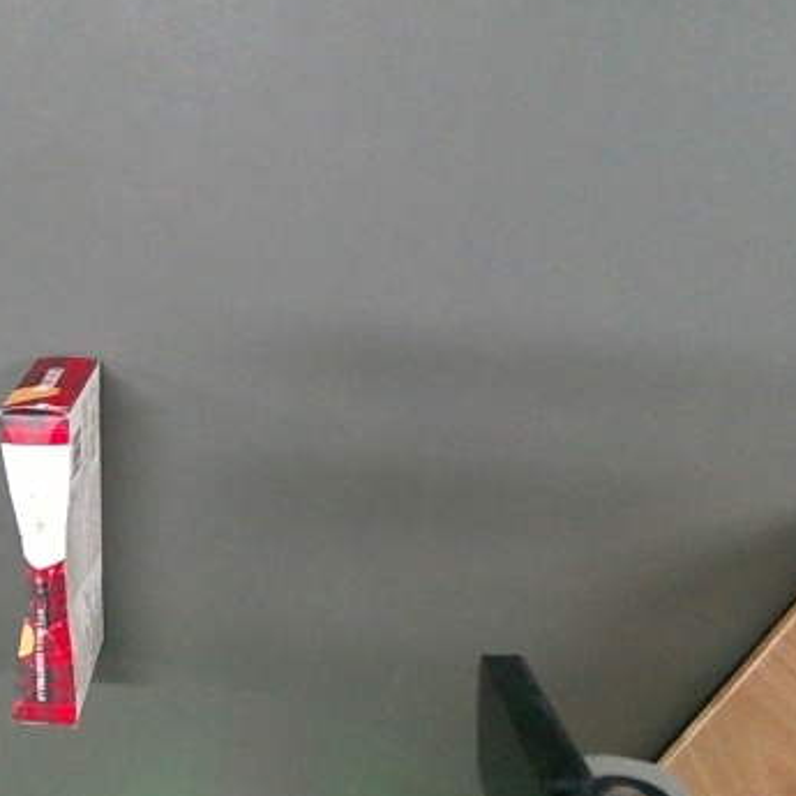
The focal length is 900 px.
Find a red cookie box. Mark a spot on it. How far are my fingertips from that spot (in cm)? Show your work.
Where the fingertips would meet: pixel (210, 667), depth ≈ 16.3 cm
Red cookie box: pixel (56, 541), depth ≈ 51.7 cm
Forward = object depth - fingertip depth = 51.7 - 16.3 = 35.4 cm
Right of the fingertips ≈ -11.5 cm
Down from the fingertips ≈ 4.0 cm
Total distance = √(forward² + right² + down²) = √(35.4² + (-11.5)² + 4.0²) = 37.4 cm
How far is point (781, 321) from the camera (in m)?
0.574
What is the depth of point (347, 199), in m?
0.554
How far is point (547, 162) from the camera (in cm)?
54.6
